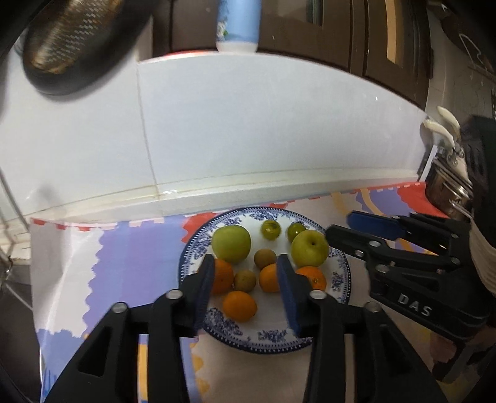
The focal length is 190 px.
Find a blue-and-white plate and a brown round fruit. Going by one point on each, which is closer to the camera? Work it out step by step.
Blue-and-white plate: at (266, 333), depth ≈ 16.3 cm
Brown round fruit: at (264, 258), depth ≈ 22.3 cm
Depths: 16.3 < 22.3
Closer to the camera: blue-and-white plate
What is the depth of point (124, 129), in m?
0.201
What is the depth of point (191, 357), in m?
0.145
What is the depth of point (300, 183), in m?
0.320
